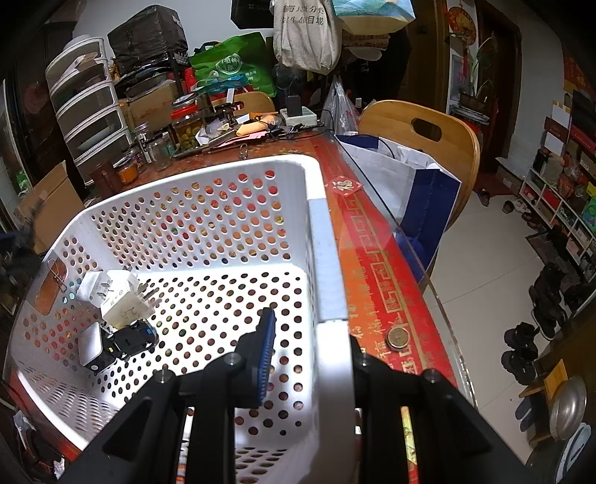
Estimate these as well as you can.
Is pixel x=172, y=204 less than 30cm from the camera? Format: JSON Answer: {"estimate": true}
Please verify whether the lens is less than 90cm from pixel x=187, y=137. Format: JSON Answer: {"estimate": true}
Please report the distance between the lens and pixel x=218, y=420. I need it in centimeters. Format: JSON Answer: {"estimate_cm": 5}
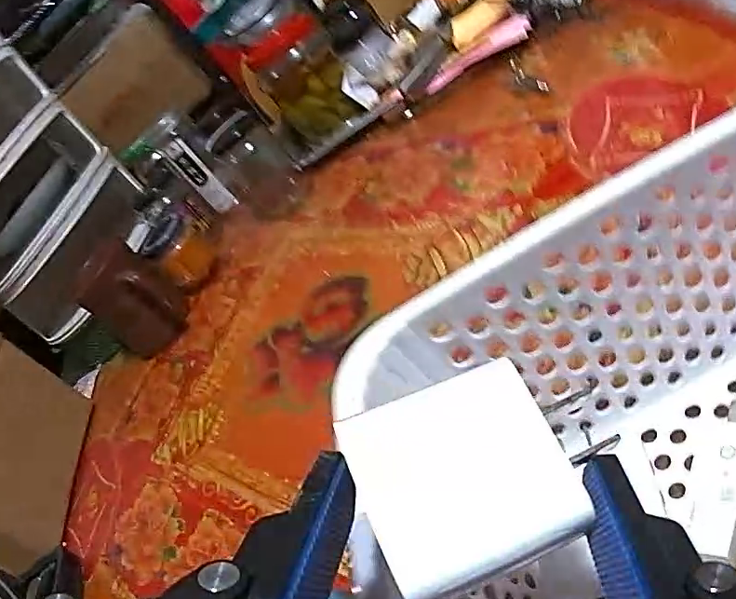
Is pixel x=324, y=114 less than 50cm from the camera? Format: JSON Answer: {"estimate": false}
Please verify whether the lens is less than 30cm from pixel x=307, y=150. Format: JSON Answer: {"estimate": false}
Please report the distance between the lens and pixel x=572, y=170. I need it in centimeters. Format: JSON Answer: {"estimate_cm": 40}
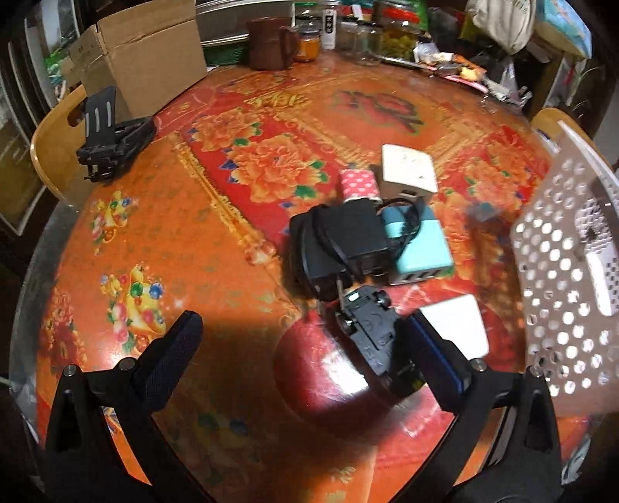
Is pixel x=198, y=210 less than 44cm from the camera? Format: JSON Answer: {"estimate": true}
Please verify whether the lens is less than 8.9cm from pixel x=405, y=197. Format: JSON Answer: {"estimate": false}
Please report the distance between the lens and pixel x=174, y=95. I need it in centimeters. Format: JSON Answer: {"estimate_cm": 31}
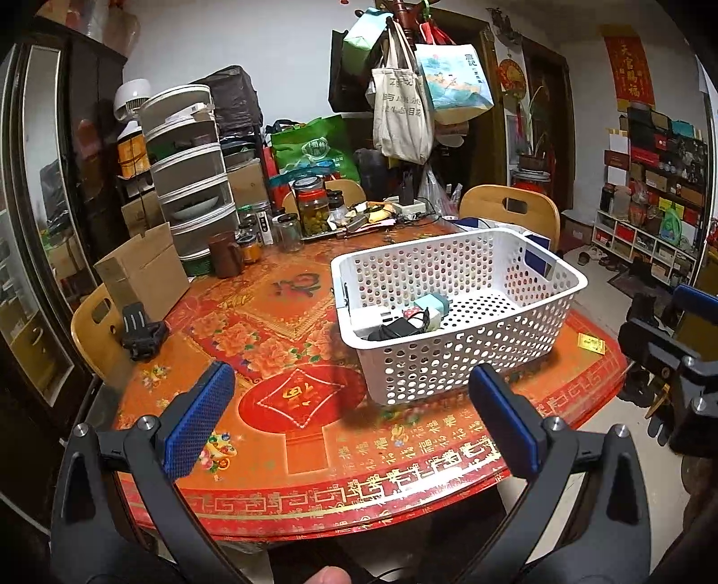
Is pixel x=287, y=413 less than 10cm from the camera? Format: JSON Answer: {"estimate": false}
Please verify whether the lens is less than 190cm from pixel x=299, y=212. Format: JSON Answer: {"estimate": true}
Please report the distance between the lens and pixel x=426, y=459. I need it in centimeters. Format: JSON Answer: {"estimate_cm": 25}
